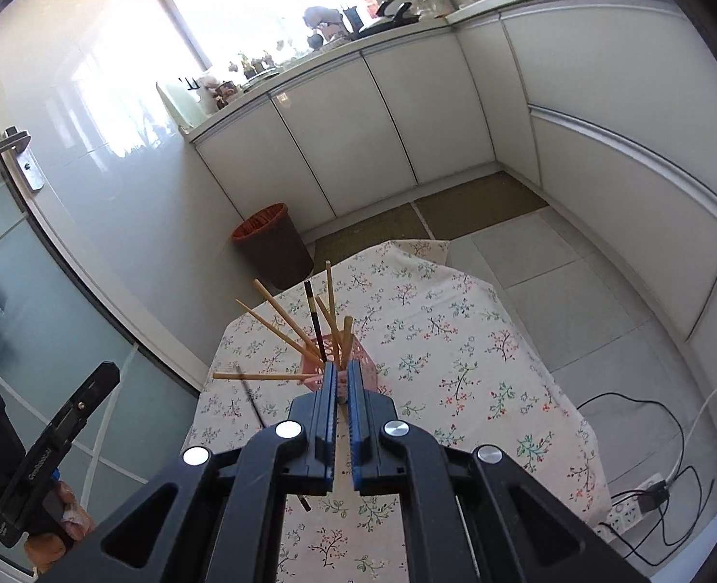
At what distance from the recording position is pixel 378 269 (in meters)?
0.627

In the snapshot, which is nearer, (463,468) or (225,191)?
(463,468)

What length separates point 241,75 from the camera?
4.262 ft

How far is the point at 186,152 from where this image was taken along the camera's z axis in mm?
995

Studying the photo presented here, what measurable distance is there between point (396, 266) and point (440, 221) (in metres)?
0.637

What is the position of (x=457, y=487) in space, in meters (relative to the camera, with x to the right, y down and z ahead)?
(0.028, 0.054, 0.066)

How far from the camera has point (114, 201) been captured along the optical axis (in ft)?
1.947

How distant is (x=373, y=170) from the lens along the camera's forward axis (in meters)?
1.215

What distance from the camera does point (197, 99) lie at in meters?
1.129

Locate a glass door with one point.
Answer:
(33, 318)

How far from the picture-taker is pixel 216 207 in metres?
1.121

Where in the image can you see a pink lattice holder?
(370, 366)

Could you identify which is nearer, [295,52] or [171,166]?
[171,166]

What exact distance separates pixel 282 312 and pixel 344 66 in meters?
1.032

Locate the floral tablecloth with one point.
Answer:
[467, 366]

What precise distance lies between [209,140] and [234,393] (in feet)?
3.512

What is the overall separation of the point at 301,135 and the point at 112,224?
31.77 inches

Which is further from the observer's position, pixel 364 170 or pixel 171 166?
pixel 364 170

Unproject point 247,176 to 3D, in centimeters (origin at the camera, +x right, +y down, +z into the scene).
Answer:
(-48.3, -50.9, 117.7)

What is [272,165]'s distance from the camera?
3.799 ft
